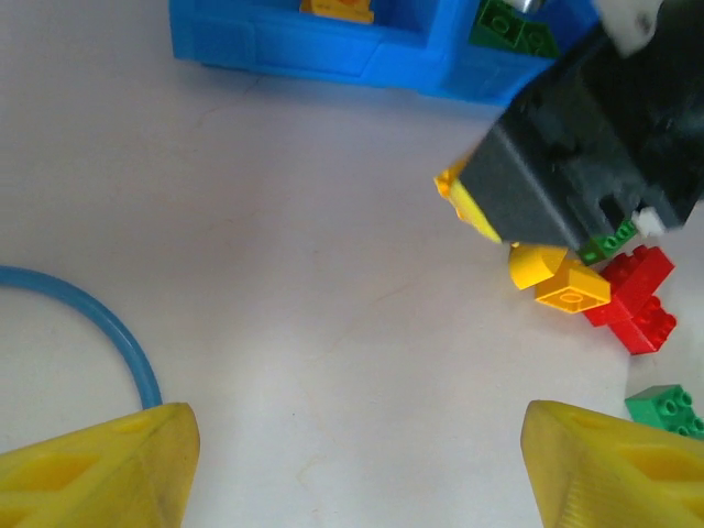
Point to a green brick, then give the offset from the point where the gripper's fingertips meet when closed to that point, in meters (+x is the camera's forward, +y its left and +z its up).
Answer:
(512, 28), offset (0.215, -0.113, 0.204)

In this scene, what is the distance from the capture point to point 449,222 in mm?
288

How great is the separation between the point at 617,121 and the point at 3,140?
0.900ft

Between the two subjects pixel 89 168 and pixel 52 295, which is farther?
pixel 89 168

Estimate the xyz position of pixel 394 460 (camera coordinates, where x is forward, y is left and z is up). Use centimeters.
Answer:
(22.8, -2.2, -10.4)

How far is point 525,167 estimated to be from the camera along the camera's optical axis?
0.488 ft

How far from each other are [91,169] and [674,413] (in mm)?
368

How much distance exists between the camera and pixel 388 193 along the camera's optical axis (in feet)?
0.922

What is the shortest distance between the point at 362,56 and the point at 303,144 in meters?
0.063

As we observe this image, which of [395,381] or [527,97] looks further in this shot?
[395,381]

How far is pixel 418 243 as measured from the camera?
27.5 cm

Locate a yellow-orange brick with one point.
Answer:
[336,9]

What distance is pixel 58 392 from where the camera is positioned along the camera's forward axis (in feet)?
0.630

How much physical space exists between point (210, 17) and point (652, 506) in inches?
9.83

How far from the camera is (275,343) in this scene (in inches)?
8.99

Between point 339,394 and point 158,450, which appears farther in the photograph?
point 339,394

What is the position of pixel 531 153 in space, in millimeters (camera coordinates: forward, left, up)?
(147, -61, 38)

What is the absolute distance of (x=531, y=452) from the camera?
0.294ft

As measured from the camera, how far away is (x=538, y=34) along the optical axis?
0.340 m

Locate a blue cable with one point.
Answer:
(105, 325)
